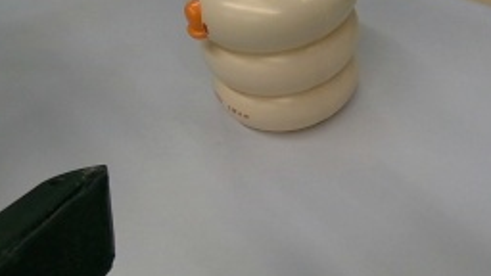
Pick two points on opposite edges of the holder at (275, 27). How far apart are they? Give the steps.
Physical size ~ 10.1 cm
Opposite edges: (187, 30), (357, 30)
Apparent size = 357 - 187 = 170 px
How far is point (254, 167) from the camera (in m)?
0.27
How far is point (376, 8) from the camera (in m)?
0.36
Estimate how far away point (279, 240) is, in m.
0.23
